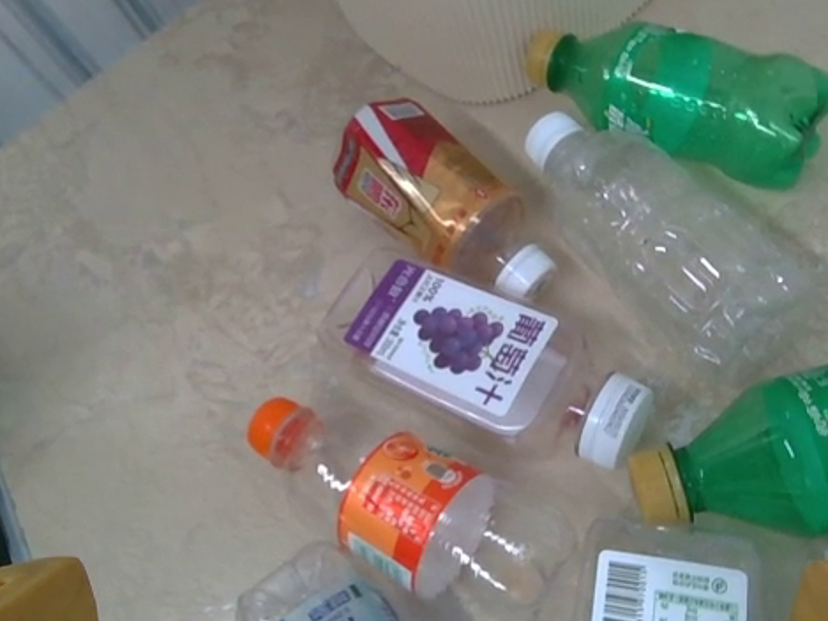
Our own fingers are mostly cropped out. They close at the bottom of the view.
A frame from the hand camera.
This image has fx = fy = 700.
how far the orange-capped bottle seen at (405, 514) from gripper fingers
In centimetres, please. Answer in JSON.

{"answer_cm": 18}

